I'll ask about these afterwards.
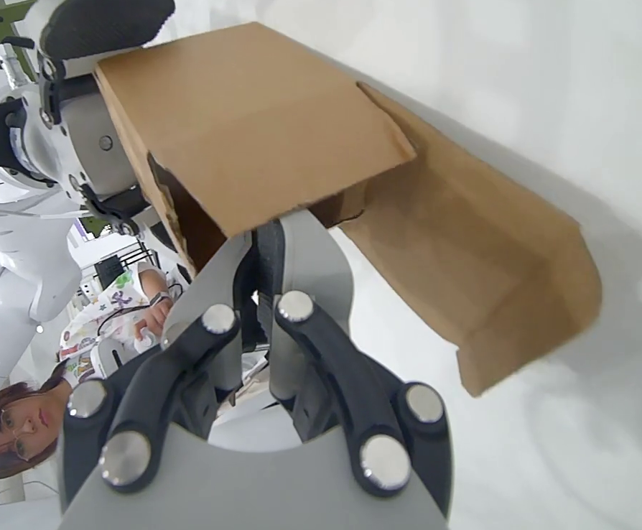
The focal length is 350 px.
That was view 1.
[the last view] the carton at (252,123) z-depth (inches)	4.3
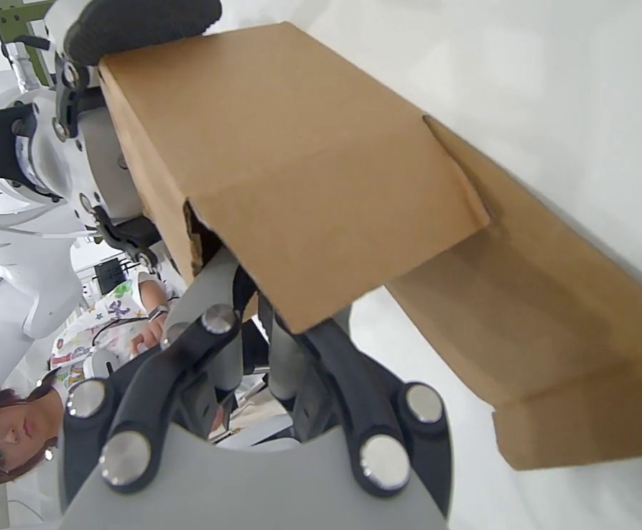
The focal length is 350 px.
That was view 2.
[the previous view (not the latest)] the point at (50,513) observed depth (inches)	14.0
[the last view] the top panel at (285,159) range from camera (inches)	3.6
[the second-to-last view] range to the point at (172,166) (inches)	3.8
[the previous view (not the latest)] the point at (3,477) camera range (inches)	26.9
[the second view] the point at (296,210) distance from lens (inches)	3.4
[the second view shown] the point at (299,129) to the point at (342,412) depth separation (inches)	1.0
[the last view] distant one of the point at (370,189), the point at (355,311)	point at (355,311)
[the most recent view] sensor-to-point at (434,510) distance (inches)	2.3
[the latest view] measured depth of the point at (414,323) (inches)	6.4
